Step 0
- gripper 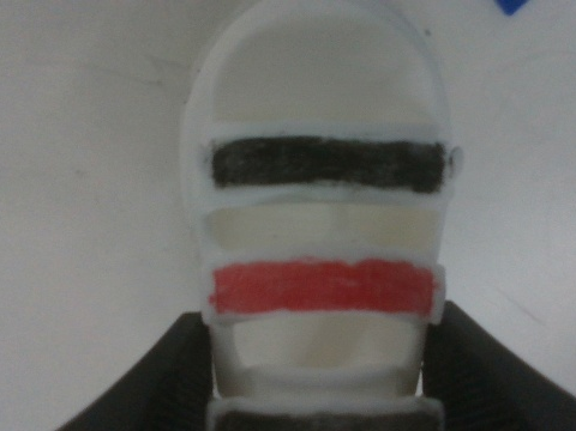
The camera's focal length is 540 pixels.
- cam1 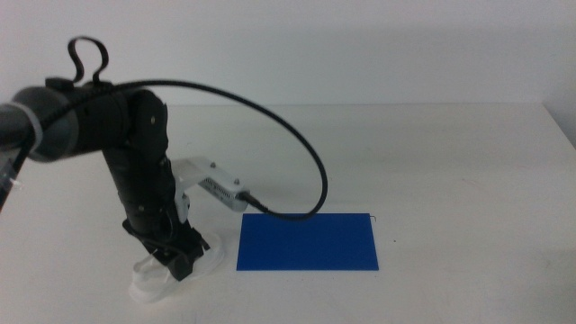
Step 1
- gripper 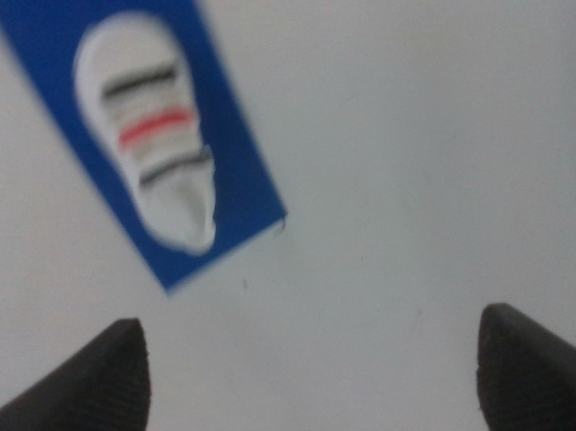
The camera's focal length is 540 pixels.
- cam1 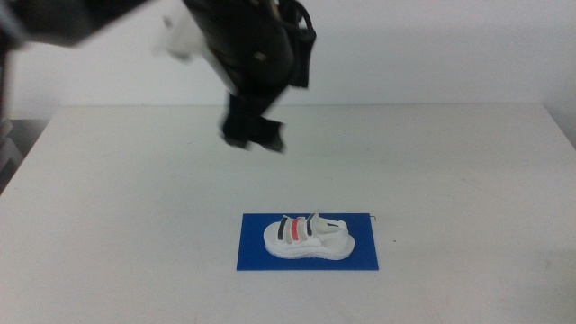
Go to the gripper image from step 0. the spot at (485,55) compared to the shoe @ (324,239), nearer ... shoe @ (324,239)
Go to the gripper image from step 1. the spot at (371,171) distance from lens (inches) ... 17
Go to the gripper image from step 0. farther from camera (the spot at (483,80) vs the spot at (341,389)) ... spot at (483,80)
